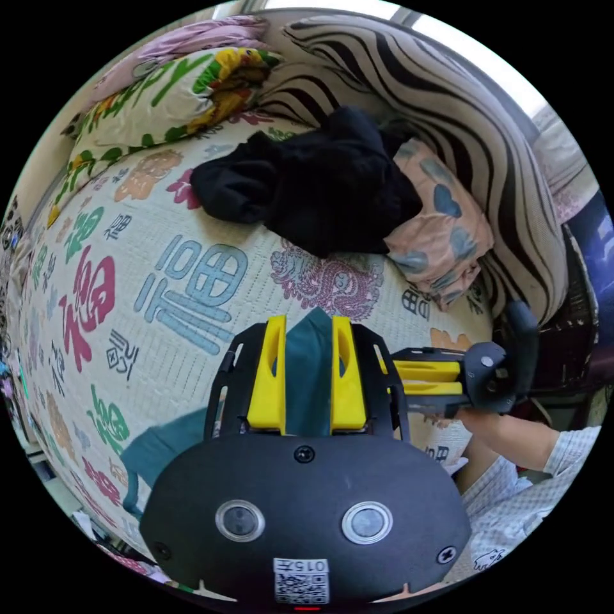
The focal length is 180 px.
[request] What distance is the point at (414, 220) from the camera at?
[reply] about 8.1 inches
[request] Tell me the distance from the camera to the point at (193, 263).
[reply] about 7.7 inches
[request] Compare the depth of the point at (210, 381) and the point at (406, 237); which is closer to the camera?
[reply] the point at (210, 381)
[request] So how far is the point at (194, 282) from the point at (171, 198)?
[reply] about 7.2 inches
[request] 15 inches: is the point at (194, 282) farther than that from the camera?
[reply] no
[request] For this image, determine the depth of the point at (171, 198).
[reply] about 8.3 inches
